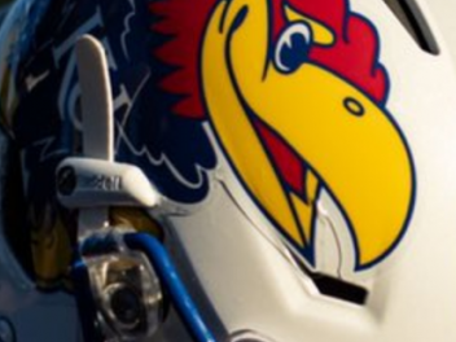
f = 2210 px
- Length of the yellow beak?
- 4 inches
